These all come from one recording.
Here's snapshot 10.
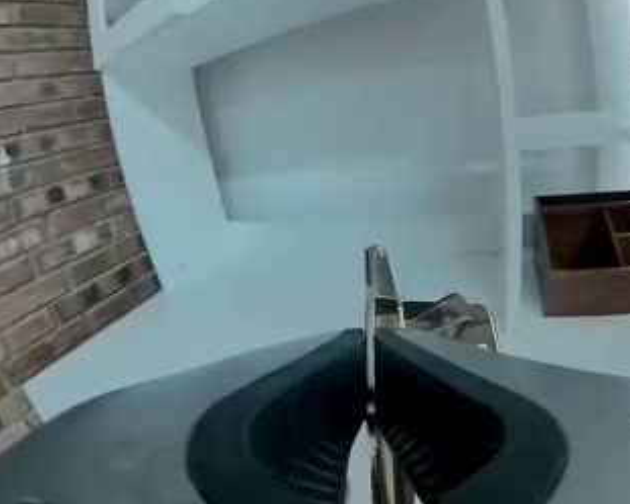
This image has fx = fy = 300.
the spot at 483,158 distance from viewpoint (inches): 21.5
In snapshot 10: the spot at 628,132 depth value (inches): 7.4
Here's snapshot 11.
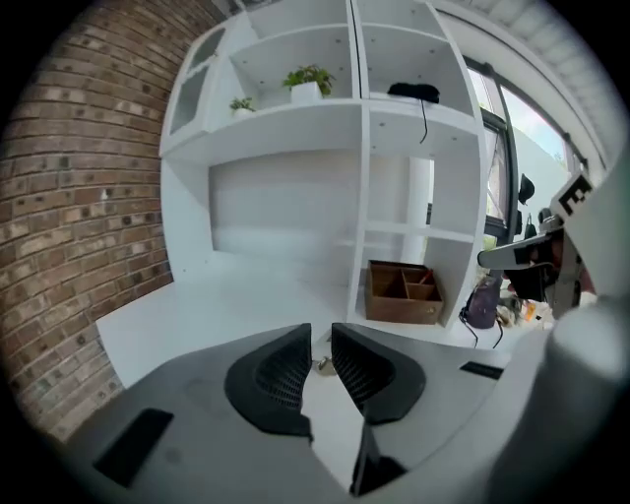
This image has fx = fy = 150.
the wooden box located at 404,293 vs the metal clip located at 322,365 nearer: metal clip
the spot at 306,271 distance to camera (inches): 22.9
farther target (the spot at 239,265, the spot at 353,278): spot at 239,265
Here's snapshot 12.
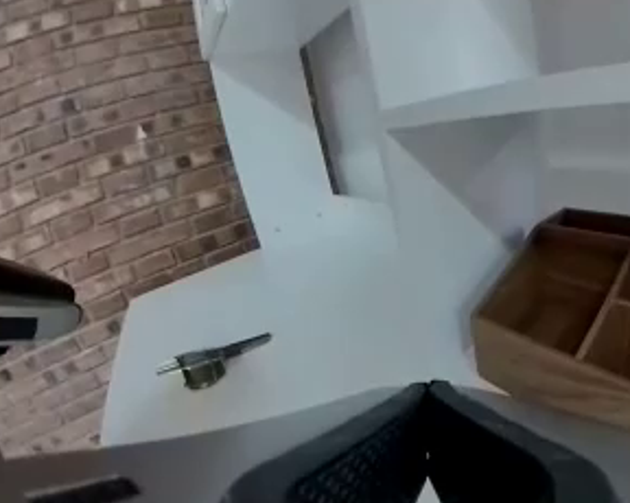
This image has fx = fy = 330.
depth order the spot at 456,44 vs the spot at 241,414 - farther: spot at 241,414
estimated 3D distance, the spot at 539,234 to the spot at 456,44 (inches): 7.5
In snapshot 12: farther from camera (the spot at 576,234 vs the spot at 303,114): spot at 303,114
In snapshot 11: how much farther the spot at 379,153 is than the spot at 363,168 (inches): 6.7
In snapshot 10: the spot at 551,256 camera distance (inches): 15.1
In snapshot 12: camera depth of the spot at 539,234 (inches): 10.0
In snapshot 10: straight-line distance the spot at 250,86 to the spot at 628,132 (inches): 30.4
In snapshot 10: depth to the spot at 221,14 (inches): 15.1
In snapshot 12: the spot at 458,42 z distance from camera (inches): 8.9
